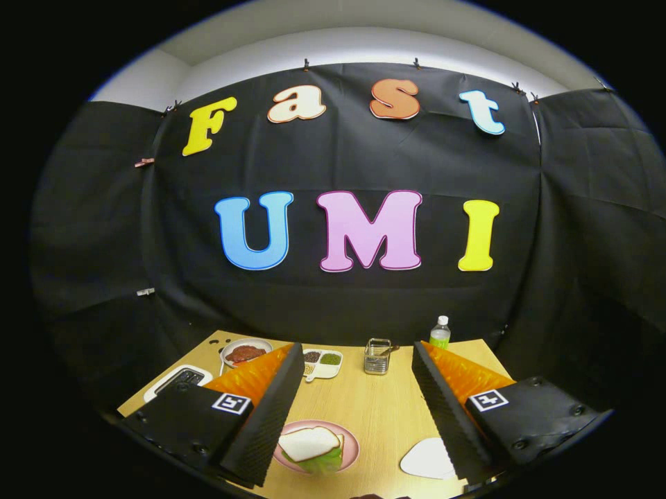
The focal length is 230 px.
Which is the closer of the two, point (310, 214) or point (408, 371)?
point (408, 371)

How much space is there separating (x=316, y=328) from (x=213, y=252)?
0.55 m

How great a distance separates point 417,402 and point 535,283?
2.485 ft

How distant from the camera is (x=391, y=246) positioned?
0.76m

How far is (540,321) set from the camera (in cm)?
62.3

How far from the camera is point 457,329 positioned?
0.78 metres

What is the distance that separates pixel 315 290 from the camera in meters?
0.82

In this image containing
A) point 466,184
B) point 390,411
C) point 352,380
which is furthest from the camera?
point 466,184

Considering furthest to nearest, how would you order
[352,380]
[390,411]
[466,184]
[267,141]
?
[267,141]
[466,184]
[352,380]
[390,411]

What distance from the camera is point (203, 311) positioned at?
0.93 m

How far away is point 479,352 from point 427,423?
1.307 ft

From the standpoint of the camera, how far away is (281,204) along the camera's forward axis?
0.79 m

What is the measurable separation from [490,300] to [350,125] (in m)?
0.95

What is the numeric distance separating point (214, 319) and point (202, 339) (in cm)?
19.5

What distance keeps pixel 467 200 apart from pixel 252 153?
32.63 inches

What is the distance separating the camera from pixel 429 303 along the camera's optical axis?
2.535 feet

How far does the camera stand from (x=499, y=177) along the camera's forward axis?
65.7cm

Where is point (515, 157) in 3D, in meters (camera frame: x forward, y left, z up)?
(0.625, -0.714, 0.447)

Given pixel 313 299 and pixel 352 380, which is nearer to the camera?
pixel 352 380

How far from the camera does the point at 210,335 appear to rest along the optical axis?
0.94m

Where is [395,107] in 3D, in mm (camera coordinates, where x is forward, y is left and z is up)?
(666, -207, 610)

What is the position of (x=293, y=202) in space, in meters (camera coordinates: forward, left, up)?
(0.778, 0.143, 0.191)
